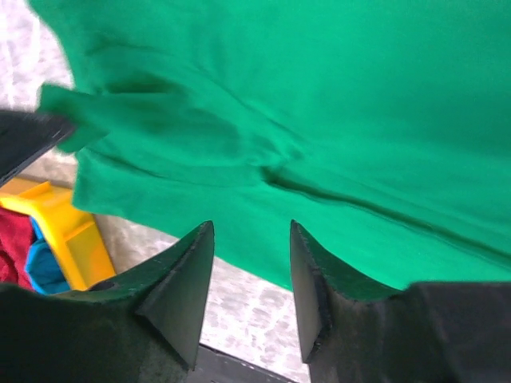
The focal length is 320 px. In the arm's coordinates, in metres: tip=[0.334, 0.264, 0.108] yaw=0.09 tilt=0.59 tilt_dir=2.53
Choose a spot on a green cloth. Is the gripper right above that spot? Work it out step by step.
Green cloth: pixel (352, 119)
Going straight down, the gripper lands at: (313, 161)
Error right in the picture ≈ 0.022 m
Error up in the picture ≈ 0.033 m
Picture right, in the arm's axes = (cos(yaw), sin(yaw)) = (cos(0.09), sin(0.09)) = (0.996, 0.090)
Picture up, in the arm's axes = (-sin(yaw), cos(yaw)) = (-0.090, 0.996)
Move = error right * picture right + error up * picture up = 0.022 * (0.996, 0.090) + 0.033 * (-0.090, 0.996) = (0.019, 0.035) m
Goal = tip + move = (0.334, 0.264) + (0.019, 0.035) = (0.353, 0.299) m
Length of the move = sqrt(0.019^2 + 0.035^2) = 0.040 m
Lined up (within 0.02 m)? 0.040 >= 0.02, so no
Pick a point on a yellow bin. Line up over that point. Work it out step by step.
Yellow bin: pixel (69, 230)
Going straight down, the gripper lands at: (313, 161)
Error right in the picture ≈ -0.266 m
Error up in the picture ≈ -0.124 m
Picture right, in the arm's axes = (cos(yaw), sin(yaw)) = (cos(0.09), sin(0.09)) = (0.996, 0.090)
Picture up, in the arm's axes = (-sin(yaw), cos(yaw)) = (-0.090, 0.996)
Move = error right * picture right + error up * picture up = -0.266 * (0.996, 0.090) + (-0.124) * (-0.090, 0.996) = (-0.254, -0.147) m
Goal = tip + move = (0.334, 0.264) + (-0.254, -0.147) = (0.080, 0.117) m
Length of the move = sqrt((-0.254)^2 + (-0.147)^2) = 0.293 m
Lined up to begin with (within 0.02 m)? 0.293 >= 0.02, so no
